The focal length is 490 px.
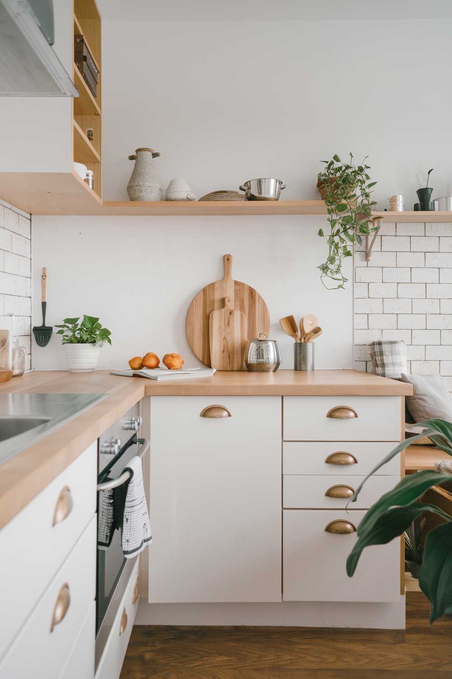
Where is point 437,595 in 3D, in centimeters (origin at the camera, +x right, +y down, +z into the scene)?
(31, 38, 72)

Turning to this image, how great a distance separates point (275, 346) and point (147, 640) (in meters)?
1.32

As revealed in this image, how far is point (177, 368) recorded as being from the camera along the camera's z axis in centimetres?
225

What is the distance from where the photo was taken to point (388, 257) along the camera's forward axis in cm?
251

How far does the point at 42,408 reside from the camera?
126 centimetres

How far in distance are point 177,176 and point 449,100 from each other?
1.46 metres

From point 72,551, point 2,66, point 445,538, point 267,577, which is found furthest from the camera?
point 267,577

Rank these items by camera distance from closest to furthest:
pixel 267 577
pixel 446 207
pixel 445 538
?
1. pixel 445 538
2. pixel 267 577
3. pixel 446 207

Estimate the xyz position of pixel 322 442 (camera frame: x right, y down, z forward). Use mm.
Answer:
(374, 395, 1878)

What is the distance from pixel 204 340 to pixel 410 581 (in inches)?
57.8

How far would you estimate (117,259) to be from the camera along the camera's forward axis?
2500 millimetres

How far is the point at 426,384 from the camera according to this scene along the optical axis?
7.30 ft

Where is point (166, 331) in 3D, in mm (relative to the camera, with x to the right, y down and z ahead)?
(-306, -43, 2506)

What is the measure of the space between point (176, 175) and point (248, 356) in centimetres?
101

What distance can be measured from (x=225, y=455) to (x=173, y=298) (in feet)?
3.12

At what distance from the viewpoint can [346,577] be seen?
188 cm

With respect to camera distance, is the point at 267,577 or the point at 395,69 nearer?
the point at 267,577

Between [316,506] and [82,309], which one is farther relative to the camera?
[82,309]

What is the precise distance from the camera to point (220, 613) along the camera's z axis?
195cm

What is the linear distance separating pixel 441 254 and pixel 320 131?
89 cm

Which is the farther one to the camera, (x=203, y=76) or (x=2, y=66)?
(x=203, y=76)

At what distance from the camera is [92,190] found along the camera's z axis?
85.7 inches

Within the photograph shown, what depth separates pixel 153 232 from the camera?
2.50 m
